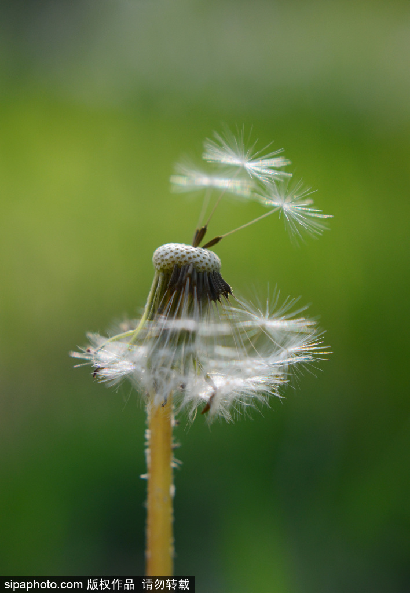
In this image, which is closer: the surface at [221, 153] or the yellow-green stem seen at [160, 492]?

The yellow-green stem seen at [160, 492].

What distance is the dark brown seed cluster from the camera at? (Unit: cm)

9.1 centimetres.

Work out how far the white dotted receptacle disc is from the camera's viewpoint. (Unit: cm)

9.0 centimetres.

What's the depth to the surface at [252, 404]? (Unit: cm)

9.4 centimetres.

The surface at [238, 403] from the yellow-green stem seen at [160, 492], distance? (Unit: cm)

1.9 centimetres.

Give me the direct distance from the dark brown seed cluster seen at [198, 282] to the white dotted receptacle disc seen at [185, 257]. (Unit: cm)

0.5 centimetres.

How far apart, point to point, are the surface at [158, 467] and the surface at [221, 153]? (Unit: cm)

6.1 centimetres.

